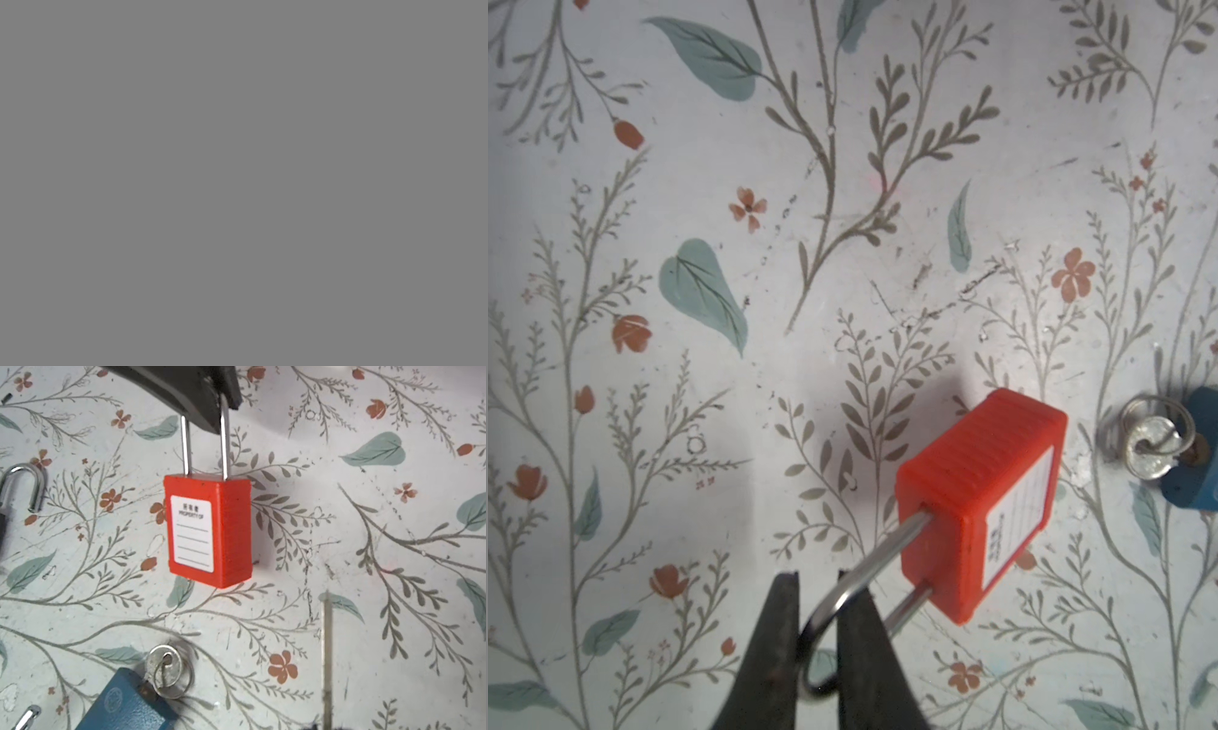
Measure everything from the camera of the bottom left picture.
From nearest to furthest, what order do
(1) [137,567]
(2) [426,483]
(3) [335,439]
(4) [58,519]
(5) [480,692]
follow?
(5) [480,692]
(2) [426,483]
(3) [335,439]
(1) [137,567]
(4) [58,519]

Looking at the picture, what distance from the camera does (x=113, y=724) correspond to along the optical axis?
197 millimetres

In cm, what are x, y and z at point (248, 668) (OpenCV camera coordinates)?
(0.5, 5.4, 19.6)

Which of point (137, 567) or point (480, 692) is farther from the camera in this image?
point (137, 567)

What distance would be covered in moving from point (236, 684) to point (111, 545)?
0.337 ft

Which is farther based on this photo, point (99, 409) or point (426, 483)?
point (99, 409)

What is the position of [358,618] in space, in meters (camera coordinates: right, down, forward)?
(0.056, 0.032, 0.183)

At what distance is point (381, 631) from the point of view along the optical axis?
7.00 inches

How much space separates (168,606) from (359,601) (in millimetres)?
99

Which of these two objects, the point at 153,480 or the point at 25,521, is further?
the point at 25,521

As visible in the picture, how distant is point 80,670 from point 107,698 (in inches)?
1.24

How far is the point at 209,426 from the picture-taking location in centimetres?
17.9

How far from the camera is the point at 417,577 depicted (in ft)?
0.582

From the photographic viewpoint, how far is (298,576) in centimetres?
19.8

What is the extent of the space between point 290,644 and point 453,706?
78 millimetres

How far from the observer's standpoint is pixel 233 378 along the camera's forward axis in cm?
16.9

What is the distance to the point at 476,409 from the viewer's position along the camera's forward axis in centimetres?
18.6

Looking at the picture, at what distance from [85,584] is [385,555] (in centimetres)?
16.3

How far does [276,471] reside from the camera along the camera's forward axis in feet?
0.711

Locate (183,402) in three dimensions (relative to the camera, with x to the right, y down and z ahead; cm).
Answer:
(-2.2, -5.4, 16.0)

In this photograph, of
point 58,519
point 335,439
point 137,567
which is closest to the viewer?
point 335,439

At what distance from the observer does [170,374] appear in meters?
0.143

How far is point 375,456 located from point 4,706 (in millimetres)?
228
